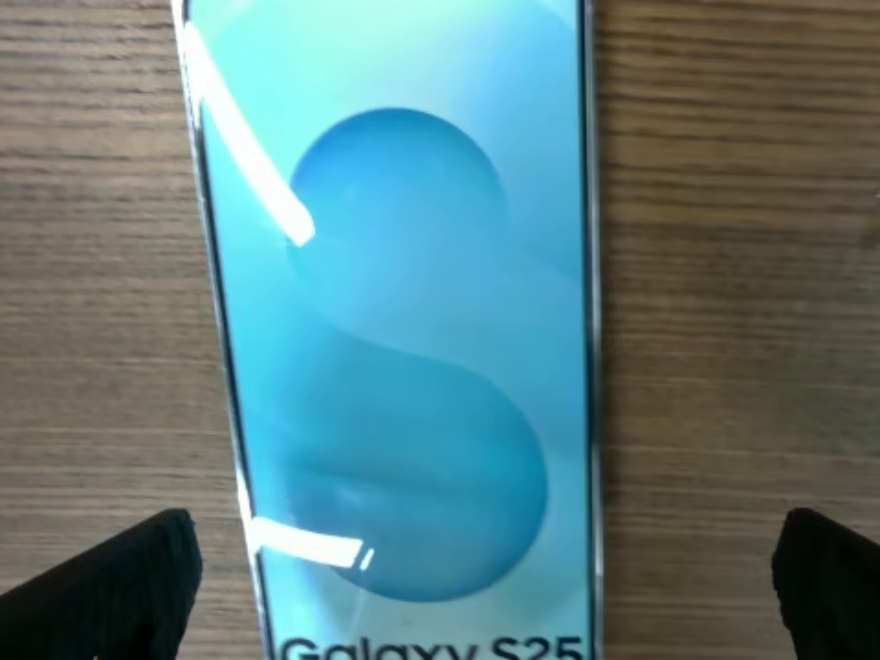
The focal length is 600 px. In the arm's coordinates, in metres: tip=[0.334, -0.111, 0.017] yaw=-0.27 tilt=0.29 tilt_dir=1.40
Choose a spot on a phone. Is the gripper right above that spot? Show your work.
Phone: at (391, 116)
Going straight down, the gripper lands at: (491, 480)
Offset right in the image ≈ -0.019 m
Offset up in the image ≈ 0.069 m
Image right, in the arm's axes = (cos(yaw), sin(yaw)) = (cos(-0.27), sin(-0.27)) = (0.964, -0.267)
Image up, in the arm's axes = (-sin(yaw), cos(yaw)) = (0.267, 0.964)
Move = offset right × image right + offset up × image up = -0.019 × (0.964, -0.267) + 0.069 × (0.267, 0.964) = (0.000, 0.072) m
Target = tip + move = (0.334, -0.111) + (0.000, 0.072) = (0.334, -0.039) m
Distance to move = √(0.000² + 0.072²) = 0.072 m
Lined up (within 0.02 m)? 0.072 ≥ 0.02, so no
